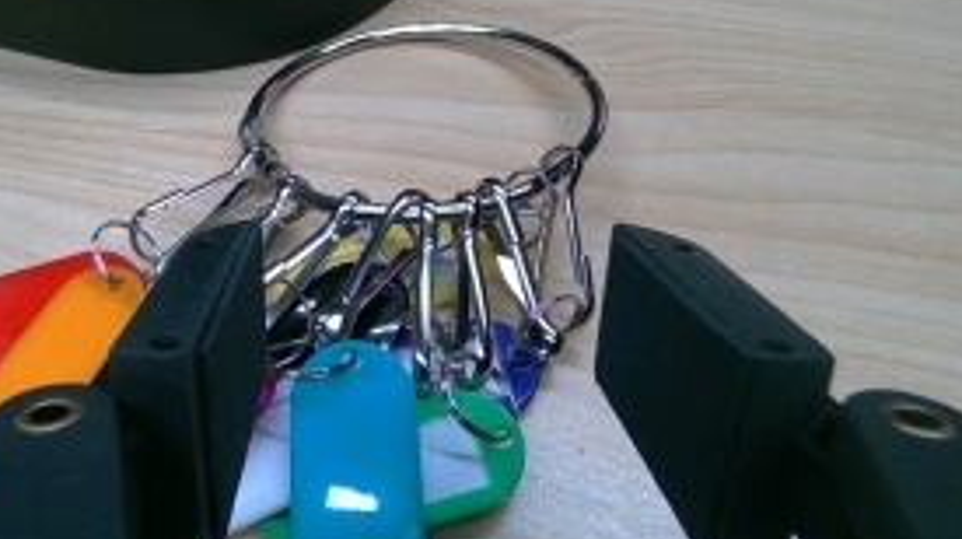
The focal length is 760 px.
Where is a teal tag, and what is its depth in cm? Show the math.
Pixel: (355, 439)
Opposite edges: (292, 491), (421, 491)
Apparent size = 421 - 292 = 129 px
Real size: about 2.1 cm
Depth = focal length * real size / apparent size = 760 * 2.1 / 129 = 12.4 cm
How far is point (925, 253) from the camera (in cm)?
16.5
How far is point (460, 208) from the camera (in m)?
0.148
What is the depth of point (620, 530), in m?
0.129
